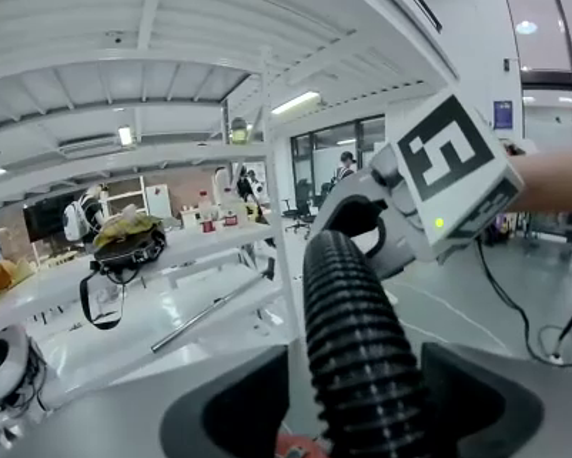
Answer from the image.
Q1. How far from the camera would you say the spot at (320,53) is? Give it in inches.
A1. 92.3 inches.

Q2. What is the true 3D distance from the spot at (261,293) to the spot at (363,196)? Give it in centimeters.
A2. 115.4 centimeters.

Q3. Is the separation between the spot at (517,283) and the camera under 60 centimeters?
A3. No.

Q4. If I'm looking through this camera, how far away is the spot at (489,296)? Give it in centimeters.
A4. 116.8 centimeters.

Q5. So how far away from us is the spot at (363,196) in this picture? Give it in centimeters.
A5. 18.7 centimeters.

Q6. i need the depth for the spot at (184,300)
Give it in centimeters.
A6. 126.7 centimeters.

